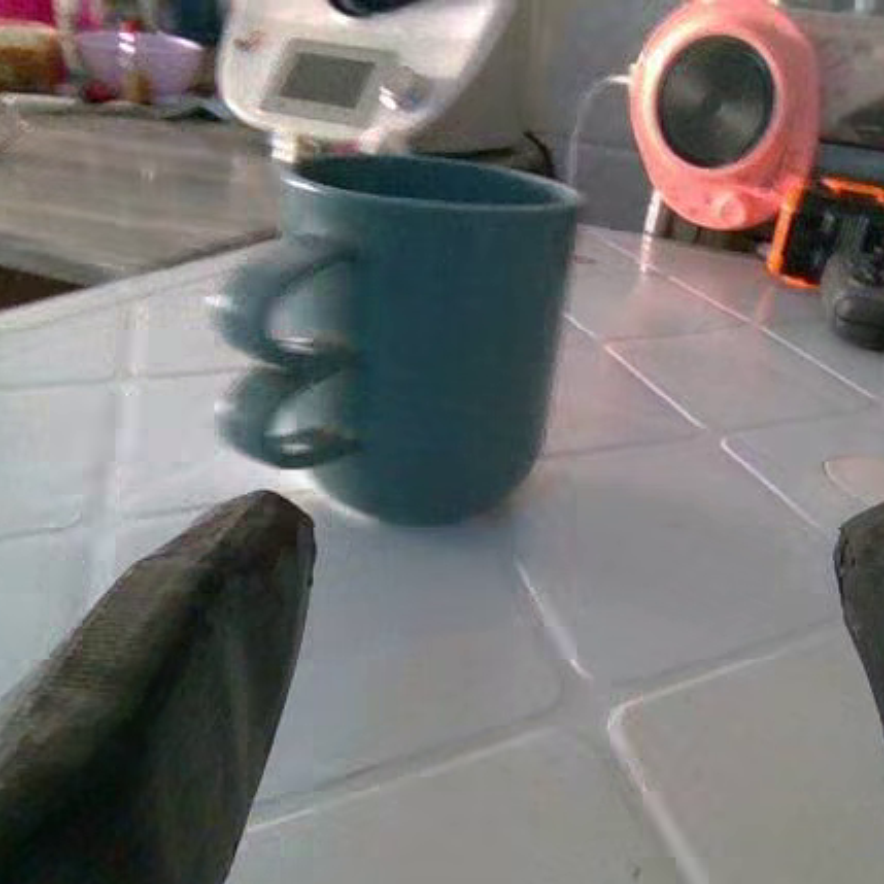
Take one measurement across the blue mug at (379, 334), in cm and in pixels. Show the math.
Actual size ≈ 8.4 cm
Opposite edges: (213, 309), (556, 361)
Apparent size = √((556 - 213)² + (361 - 309)²) = 347 px
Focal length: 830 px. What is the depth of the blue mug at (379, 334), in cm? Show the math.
Depth = focal length · actual size / apparent size = 830 · 8.4 / 347 = 20.1 cm
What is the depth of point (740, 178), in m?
0.575
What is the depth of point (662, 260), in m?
0.570
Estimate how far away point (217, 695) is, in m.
0.071
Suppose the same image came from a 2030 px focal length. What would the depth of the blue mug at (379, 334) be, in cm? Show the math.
Depth = focal length · actual size / apparent size = 2030 · 8.4 / 347 = 49.1 cm
